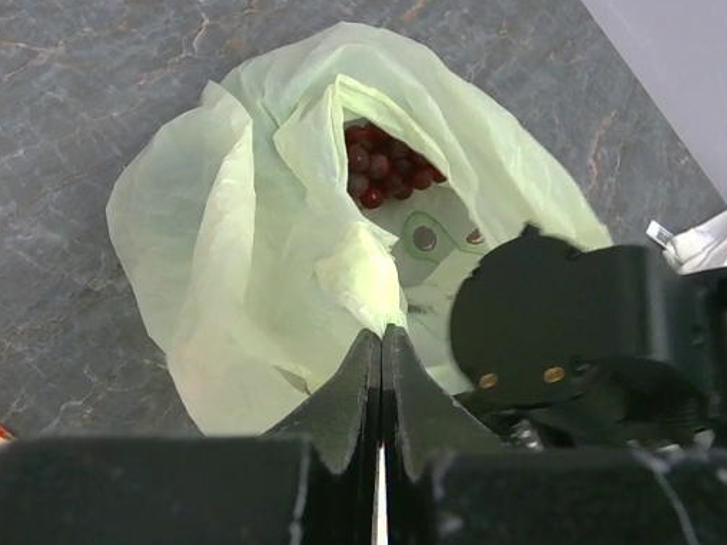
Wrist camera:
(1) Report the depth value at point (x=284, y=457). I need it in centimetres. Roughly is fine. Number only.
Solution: 4
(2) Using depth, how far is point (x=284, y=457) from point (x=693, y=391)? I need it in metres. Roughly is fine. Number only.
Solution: 0.16
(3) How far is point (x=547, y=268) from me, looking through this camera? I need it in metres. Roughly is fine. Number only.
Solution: 0.17
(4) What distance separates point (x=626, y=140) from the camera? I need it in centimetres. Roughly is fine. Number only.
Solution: 65
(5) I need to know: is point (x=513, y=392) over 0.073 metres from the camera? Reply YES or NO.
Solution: YES.
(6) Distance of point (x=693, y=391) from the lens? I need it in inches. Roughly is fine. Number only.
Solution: 6
